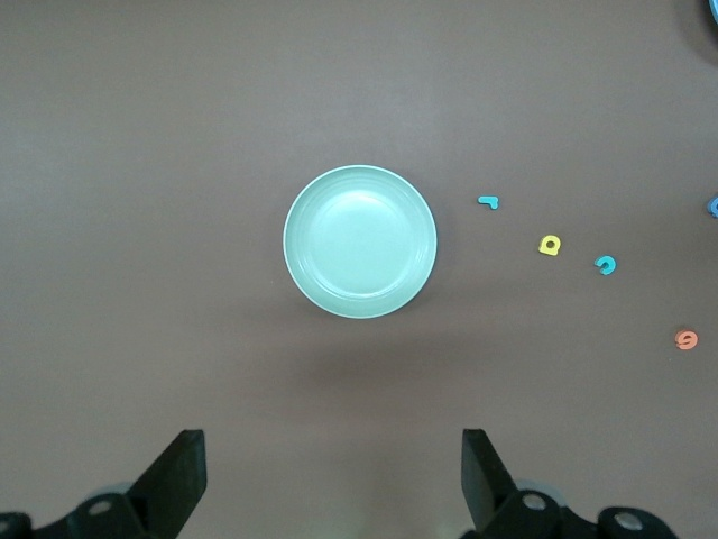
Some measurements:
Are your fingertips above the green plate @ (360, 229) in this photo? nope
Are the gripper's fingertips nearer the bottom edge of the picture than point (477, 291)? yep
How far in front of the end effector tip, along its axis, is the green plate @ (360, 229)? 41.8 centimetres
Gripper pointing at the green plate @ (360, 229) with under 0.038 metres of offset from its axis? nope
